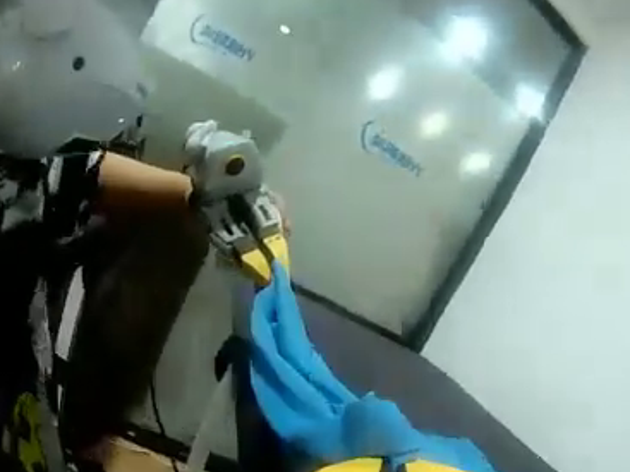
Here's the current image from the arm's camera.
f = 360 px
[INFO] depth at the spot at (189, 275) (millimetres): 1104
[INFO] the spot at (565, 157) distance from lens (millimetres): 1025
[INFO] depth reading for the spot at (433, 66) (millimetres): 1113
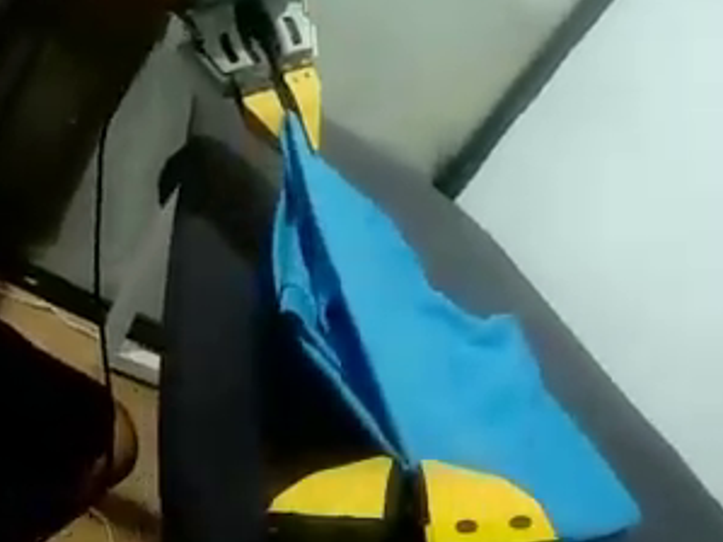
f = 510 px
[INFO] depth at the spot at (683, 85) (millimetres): 807
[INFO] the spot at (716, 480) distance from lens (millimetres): 542
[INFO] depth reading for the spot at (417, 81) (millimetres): 1121
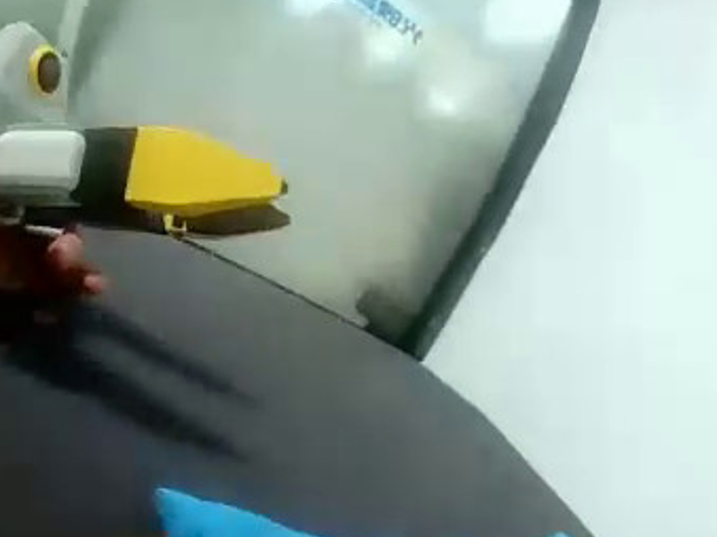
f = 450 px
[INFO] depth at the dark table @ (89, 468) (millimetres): 115
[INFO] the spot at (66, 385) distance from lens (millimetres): 147
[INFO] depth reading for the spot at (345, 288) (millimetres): 857
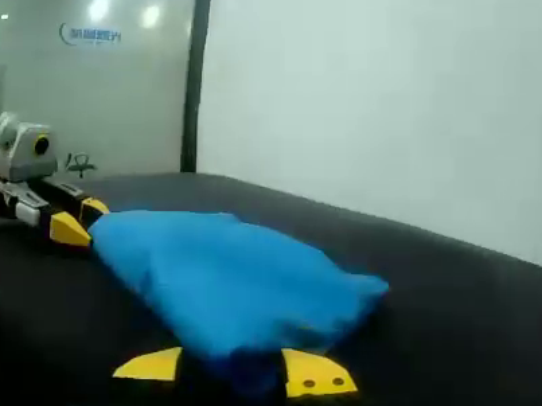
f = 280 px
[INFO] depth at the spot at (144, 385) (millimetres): 71
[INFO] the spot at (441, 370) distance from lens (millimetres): 128
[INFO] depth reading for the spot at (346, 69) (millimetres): 609
